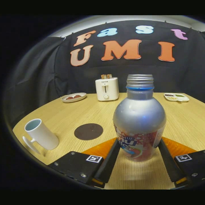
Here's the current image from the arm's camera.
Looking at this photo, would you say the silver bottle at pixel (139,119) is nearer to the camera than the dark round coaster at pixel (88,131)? yes
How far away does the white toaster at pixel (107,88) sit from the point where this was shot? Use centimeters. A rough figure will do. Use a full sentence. In this image, the depth of the white toaster at pixel (107,88) is roughly 50 cm.
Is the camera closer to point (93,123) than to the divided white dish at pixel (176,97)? yes
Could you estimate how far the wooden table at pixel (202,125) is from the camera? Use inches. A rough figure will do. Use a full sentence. The range from the camera to the wooden table at pixel (202,125) is 7 in.
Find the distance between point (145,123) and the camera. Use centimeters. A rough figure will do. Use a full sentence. The distance between the lens and point (145,123) is 9 cm.
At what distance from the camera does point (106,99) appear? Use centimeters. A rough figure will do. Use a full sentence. The distance from the camera to point (106,99) is 51 cm.
